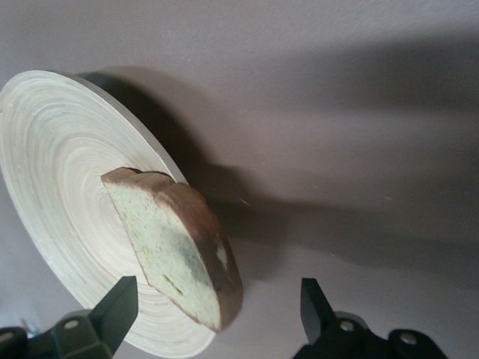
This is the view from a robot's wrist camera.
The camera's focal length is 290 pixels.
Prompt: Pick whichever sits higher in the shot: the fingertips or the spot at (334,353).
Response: the fingertips

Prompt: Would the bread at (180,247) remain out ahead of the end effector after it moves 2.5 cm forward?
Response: no

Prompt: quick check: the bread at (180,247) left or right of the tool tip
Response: left

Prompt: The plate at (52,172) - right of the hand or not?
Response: no

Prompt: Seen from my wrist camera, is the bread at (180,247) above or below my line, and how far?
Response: 1.8 cm up

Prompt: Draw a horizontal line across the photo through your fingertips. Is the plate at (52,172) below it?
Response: no

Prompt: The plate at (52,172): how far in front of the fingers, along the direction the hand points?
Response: 15.4 cm

